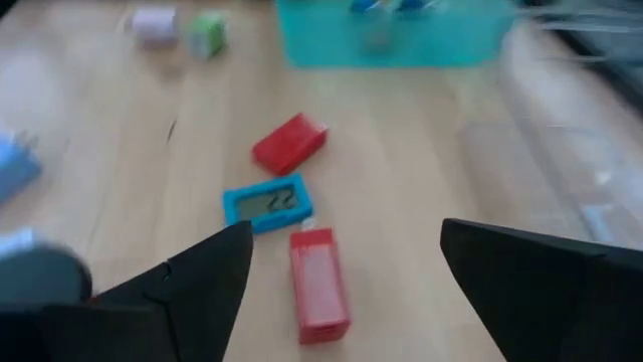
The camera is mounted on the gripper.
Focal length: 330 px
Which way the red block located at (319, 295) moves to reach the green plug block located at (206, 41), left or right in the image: left.
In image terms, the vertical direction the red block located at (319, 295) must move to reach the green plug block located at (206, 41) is up.
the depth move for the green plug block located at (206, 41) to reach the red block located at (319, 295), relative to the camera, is closer
